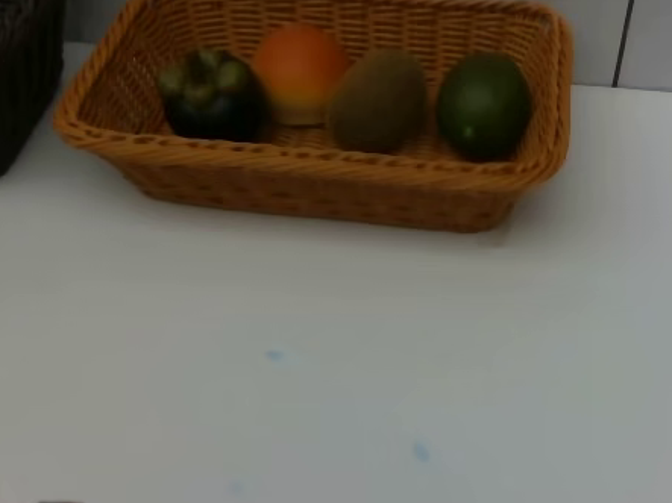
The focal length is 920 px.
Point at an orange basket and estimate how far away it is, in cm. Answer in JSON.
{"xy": [298, 174], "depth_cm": 52.1}
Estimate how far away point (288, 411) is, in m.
0.48
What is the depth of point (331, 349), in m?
0.51
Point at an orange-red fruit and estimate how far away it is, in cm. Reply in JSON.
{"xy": [301, 65], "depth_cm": 60.5}
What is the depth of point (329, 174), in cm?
51.8
